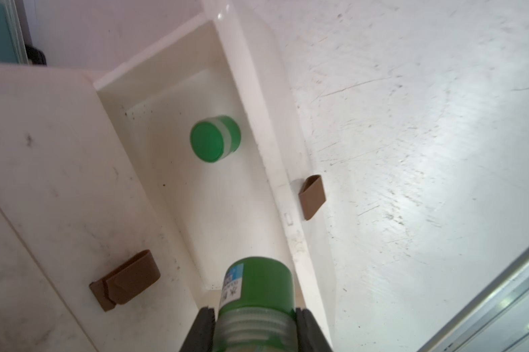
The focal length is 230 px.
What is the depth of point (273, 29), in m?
0.18
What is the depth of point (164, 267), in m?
0.18
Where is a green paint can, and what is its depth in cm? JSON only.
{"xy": [255, 330], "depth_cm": 7.4}
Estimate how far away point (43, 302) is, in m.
0.11
